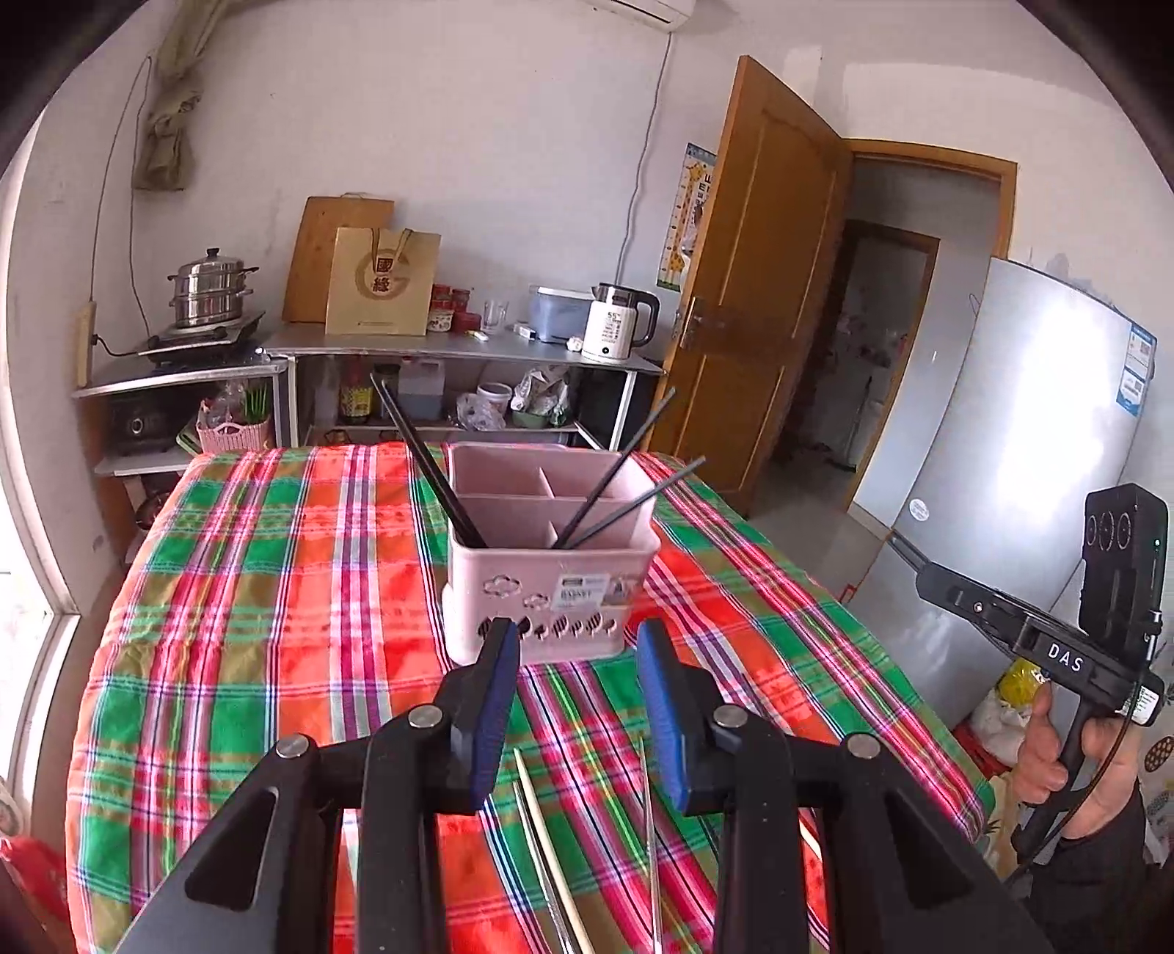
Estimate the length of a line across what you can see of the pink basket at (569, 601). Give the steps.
Physical span ≈ 17.2 cm
Edge pixels: (548, 661), (554, 446)
Span in the image = √((554 - 548)² + (661 - 446)²) = 215 px
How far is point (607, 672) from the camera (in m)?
0.348
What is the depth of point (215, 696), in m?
0.223
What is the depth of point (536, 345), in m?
1.376
